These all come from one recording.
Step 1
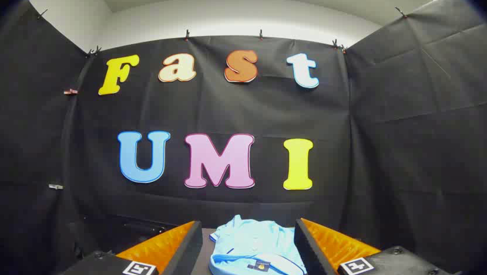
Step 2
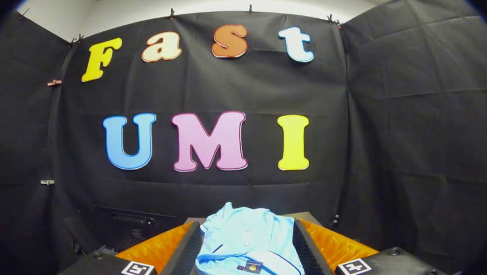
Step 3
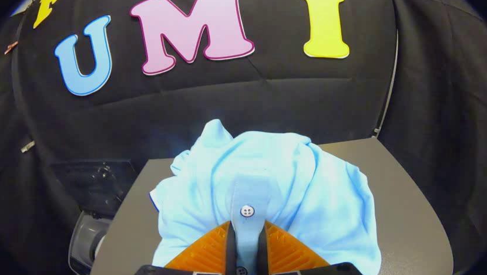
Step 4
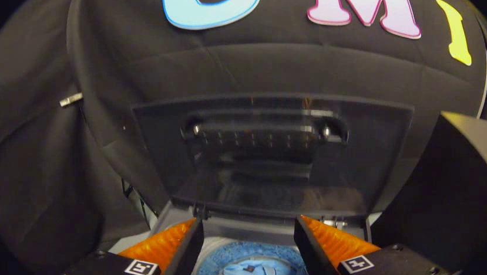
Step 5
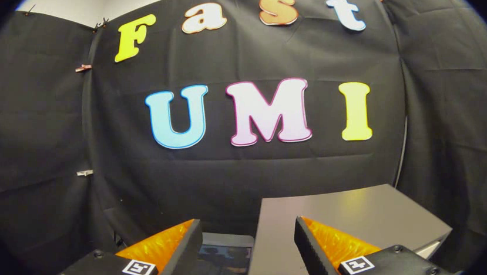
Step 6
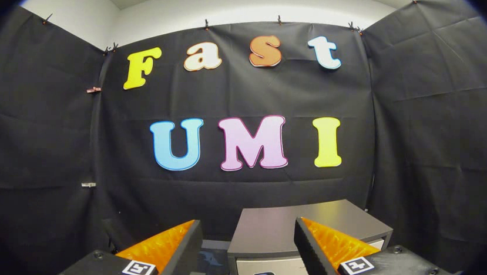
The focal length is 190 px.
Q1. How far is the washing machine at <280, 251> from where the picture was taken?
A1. roughly 33.0 centimeters

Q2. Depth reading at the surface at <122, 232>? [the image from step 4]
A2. roughly 92.7 centimeters

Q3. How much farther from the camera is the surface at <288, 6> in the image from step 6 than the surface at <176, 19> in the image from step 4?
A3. 69.7 centimeters

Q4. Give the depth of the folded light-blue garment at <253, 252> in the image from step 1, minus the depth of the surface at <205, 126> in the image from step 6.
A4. -71.0 centimeters

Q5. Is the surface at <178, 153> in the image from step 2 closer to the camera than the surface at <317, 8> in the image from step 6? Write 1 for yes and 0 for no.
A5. 1

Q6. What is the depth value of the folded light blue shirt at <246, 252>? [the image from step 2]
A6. roughly 28.1 centimeters

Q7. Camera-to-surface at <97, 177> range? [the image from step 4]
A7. roughly 73.4 centimeters

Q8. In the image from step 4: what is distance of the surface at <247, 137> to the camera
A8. roughly 20.5 centimeters

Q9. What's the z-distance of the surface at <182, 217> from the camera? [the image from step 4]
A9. roughly 31.5 centimeters

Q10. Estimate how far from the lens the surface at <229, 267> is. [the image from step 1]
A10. roughly 26.5 centimeters

